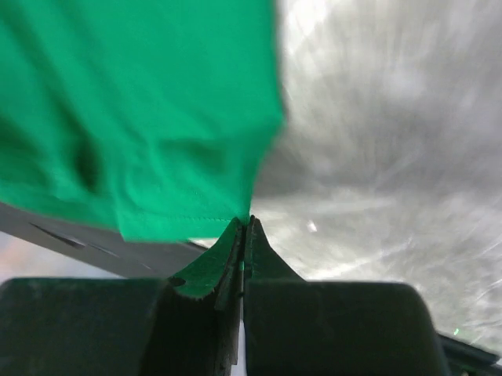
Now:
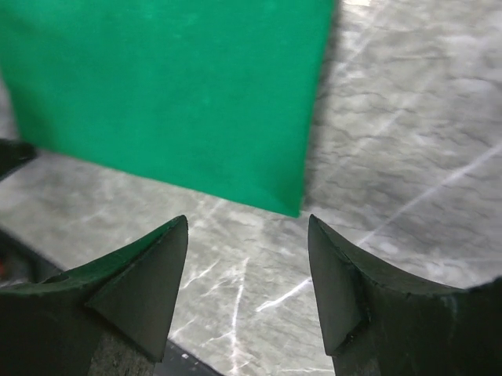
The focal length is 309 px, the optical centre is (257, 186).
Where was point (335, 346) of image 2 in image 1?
on the gripper
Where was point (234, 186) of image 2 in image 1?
out of view
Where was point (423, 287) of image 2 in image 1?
on the gripper
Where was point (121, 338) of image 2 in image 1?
on the gripper
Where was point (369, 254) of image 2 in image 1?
on the gripper
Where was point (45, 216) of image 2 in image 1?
out of view
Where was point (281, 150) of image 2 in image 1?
out of view
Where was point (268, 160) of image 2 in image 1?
out of view
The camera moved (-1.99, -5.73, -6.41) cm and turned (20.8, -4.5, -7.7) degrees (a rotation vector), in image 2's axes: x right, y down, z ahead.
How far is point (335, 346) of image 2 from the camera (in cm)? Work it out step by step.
Match in image 1: it moves with the camera, so can't triangulate
Estimated depth ≈ 9.3 cm
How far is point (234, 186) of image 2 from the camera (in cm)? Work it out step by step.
Match in image 1: out of view, so can't triangulate
Estimated depth ≈ 19.4 cm
